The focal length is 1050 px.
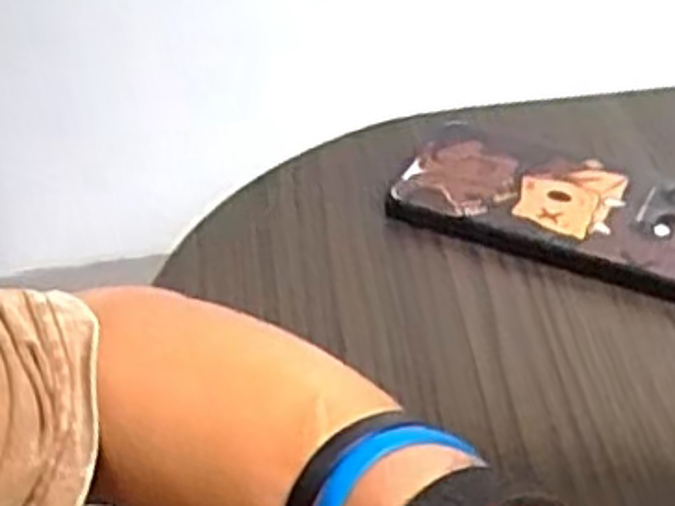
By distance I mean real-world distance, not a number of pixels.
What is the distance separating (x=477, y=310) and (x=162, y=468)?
0.707 ft

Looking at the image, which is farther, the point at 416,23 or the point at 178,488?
the point at 416,23

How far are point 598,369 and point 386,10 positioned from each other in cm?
18.3

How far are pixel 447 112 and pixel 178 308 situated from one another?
0.938 feet

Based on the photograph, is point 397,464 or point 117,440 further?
point 117,440

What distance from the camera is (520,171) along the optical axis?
52.6 cm

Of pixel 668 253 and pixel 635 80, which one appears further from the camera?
pixel 635 80

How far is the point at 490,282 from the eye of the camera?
19.60 inches

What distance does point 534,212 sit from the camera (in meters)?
0.505

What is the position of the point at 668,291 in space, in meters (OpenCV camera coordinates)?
(0.145, 0.017, 0.468)

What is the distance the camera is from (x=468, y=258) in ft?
1.653

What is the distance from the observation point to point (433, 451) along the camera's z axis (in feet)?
0.930

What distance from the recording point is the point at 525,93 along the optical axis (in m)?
0.600

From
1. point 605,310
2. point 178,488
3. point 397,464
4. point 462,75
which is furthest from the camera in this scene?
point 462,75

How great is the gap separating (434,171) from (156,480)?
25.4cm

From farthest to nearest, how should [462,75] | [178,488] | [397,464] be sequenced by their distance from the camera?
[462,75], [178,488], [397,464]

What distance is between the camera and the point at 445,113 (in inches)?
23.87

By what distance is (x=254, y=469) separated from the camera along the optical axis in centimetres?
29.7

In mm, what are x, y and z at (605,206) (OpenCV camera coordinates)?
(128, -22, 508)

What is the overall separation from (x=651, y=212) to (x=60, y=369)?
0.295 meters

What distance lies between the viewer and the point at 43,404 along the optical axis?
32.6 centimetres

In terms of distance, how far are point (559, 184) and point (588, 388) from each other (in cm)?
11.8

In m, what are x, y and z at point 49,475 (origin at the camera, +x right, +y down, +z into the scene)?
(-0.090, 0.070, 0.327)
